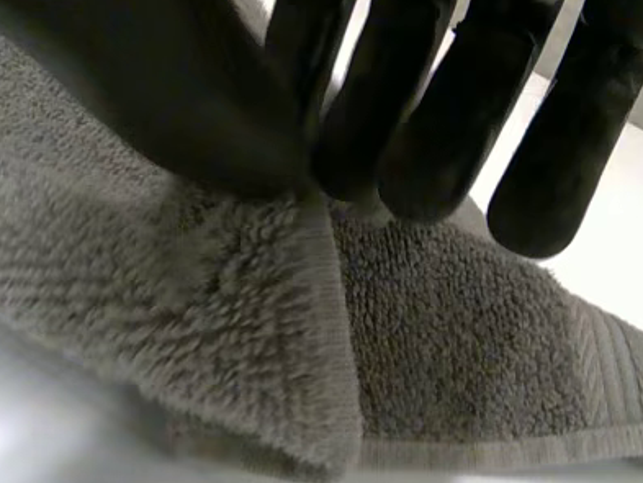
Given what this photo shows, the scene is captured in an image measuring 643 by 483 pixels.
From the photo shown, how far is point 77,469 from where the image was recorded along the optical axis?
0.463ft

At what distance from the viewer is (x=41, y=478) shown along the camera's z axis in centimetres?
13.7

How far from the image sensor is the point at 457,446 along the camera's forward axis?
170 mm

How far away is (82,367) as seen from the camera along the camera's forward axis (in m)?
0.16

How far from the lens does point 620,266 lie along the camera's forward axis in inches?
12.68

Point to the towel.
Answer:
(36, 238)

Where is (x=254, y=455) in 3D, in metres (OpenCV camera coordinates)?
(-0.016, 0.052, 0.155)

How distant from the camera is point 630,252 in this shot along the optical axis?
1.117 feet

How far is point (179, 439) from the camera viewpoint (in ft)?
0.50

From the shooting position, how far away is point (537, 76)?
1.924ft

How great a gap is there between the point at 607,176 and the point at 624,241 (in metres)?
0.10

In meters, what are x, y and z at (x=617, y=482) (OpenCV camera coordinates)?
(0.091, 0.074, 0.194)
